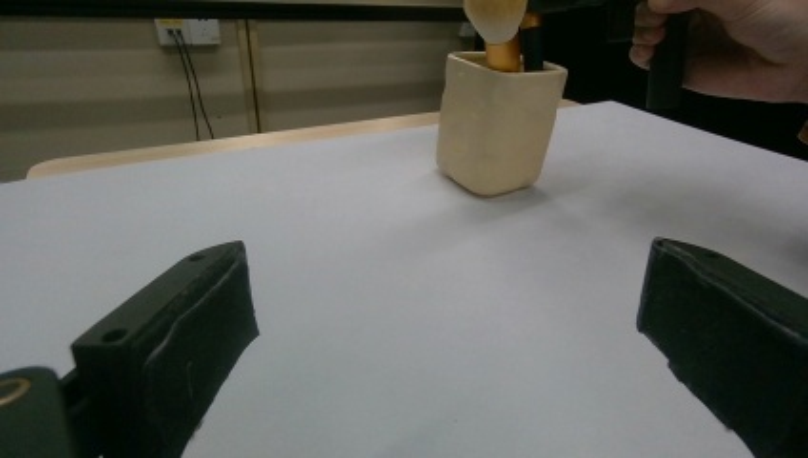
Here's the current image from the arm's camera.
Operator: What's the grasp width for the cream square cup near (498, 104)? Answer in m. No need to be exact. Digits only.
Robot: 0.09
